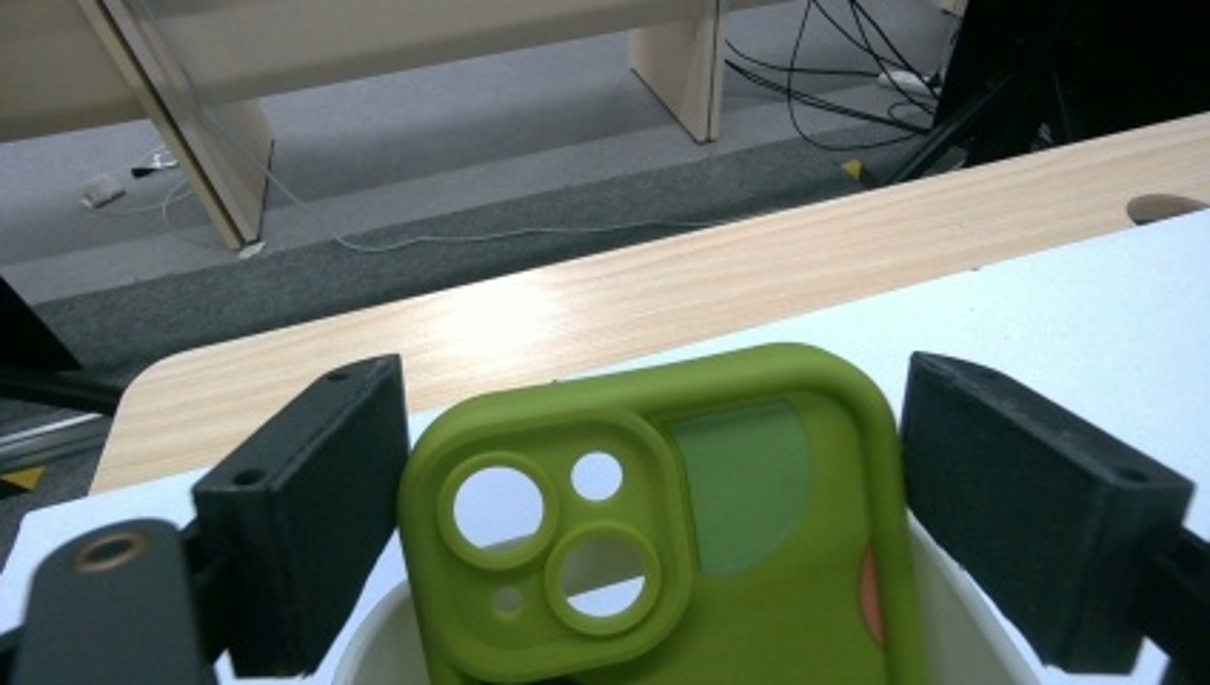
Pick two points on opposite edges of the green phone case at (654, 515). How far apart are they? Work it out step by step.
Actual span ≈ 6.7 cm
Edge pixels: (400, 515), (906, 515)
Apparent span = 906 − 400 = 506 px
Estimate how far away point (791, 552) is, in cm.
9.5
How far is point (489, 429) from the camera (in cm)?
7.9
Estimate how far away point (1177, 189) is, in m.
0.360
